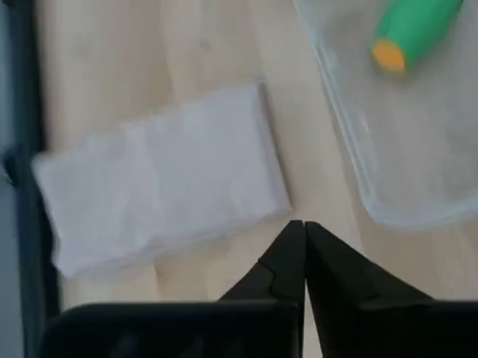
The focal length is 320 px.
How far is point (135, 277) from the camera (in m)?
0.298
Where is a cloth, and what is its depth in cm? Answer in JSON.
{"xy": [167, 182], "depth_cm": 28.4}
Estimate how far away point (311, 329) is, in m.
0.250
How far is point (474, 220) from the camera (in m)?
0.229
